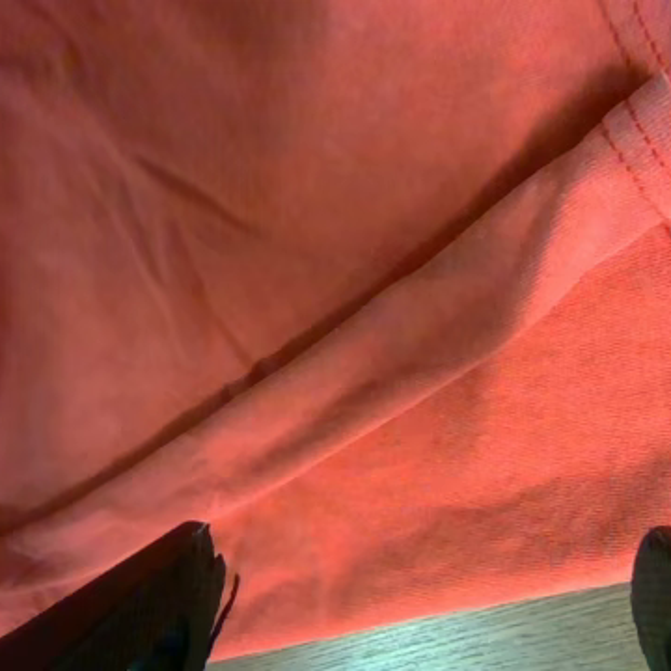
(1) For alignment with the T-shirt located at <353, 278>, how should the TCP move sideways and vertically in the tool frame?
Solution: Left by 21 mm, then up by 14 mm.
(2) how far is the T-shirt located at <353, 278> in front of gripper along the direction its pointing
Solution: 91 mm.
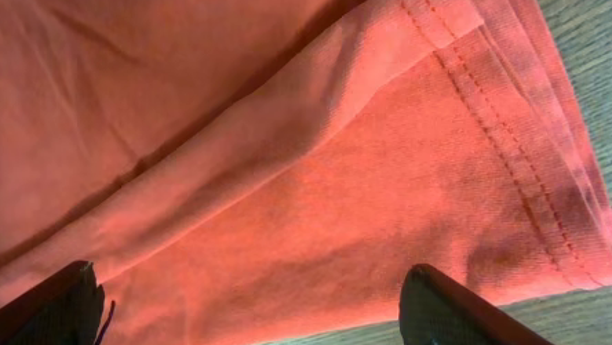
(3) For alignment with the T-shirt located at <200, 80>, how should the TCP move sideways and vertically in the tool frame?
Solution: Left by 20 mm, then up by 13 mm.
(4) how far is the T-shirt in front of gripper along the direction its pointing
Solution: 94 mm.
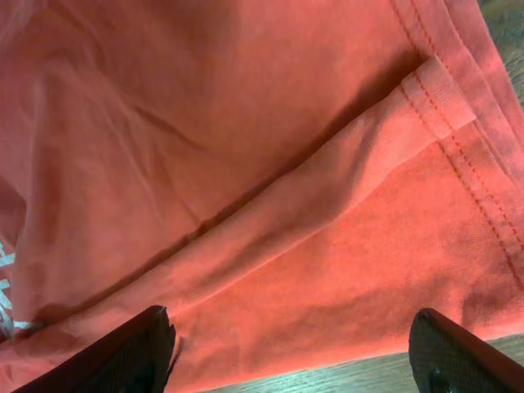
(5) For alignment with the T-shirt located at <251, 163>, how should the TCP move sideways and vertically in the tool frame?
Solution: Left by 20 mm, then up by 13 mm.
(6) how far is the T-shirt in front of gripper along the direction its pointing
Solution: 94 mm.
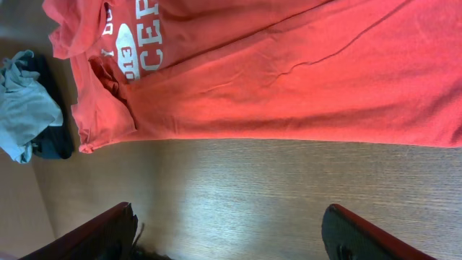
(7) For alignment with the T-shirt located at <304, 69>, how should the TCP move sideways and vertically in the tool frame?
Solution: Right by 74 mm, then up by 28 mm.
(8) how far is the T-shirt in front of gripper along the direction its pointing
Solution: 165 mm.
